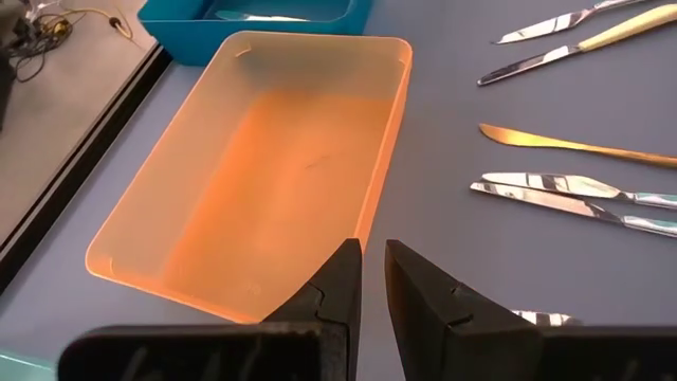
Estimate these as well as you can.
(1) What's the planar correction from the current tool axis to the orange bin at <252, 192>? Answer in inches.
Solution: Left 3.8 inches, down 2.1 inches.
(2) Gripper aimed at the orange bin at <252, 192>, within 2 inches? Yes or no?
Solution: No.
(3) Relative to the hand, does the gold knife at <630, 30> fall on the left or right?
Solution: Right.
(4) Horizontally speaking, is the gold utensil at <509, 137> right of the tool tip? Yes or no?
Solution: Yes.
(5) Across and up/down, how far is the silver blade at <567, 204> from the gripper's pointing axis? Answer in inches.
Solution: Right 6.5 inches, down 1.7 inches.
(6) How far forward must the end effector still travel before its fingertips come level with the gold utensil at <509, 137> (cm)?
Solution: Around 20.8 centimeters.
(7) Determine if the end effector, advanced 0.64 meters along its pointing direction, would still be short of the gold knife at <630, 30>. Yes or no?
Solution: No.
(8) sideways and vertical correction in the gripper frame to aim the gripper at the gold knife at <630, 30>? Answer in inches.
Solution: Right 10.6 inches, up 3.6 inches.
